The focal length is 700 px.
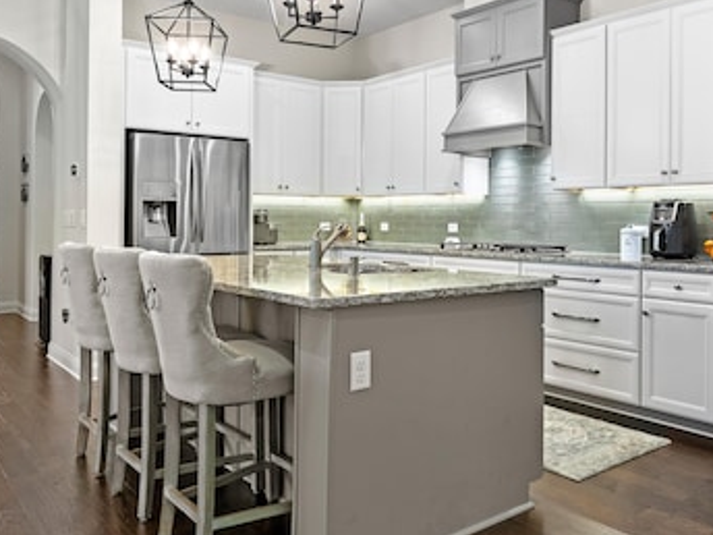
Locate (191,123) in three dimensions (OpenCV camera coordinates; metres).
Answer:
(-1.32, -1.18, 5.79)

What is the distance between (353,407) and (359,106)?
15.8ft

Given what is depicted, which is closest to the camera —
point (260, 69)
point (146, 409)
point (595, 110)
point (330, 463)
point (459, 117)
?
point (330, 463)

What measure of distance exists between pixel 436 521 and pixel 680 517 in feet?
3.30

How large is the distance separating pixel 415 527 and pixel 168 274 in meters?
1.20

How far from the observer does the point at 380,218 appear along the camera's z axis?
22.9 ft

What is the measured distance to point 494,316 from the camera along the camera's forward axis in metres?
2.64

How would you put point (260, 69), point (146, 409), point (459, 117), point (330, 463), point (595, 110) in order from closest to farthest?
point (330, 463) < point (146, 409) < point (595, 110) < point (459, 117) < point (260, 69)

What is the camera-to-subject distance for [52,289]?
614 cm

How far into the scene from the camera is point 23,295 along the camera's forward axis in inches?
346

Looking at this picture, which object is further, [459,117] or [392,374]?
[459,117]

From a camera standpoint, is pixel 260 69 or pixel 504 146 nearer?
pixel 504 146

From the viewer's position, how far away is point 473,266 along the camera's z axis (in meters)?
5.07

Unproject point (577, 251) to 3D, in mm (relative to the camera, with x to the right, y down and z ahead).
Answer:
(1619, -113, 4961)

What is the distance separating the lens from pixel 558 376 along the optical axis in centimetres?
440

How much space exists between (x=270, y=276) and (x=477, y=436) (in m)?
1.03

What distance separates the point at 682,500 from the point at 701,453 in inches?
27.1

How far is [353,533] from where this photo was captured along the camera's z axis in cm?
232

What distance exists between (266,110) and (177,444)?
4264mm

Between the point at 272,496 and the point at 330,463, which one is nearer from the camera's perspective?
the point at 330,463

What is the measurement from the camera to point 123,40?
5441 millimetres

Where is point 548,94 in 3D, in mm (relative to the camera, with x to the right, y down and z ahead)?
(1371, -1234, 4792)

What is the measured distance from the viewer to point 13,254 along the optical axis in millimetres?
8875
